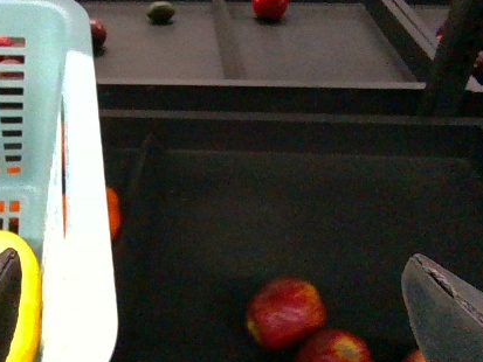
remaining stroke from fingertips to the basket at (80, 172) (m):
0.125
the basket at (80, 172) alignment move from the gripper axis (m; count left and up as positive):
[0.055, -0.051]
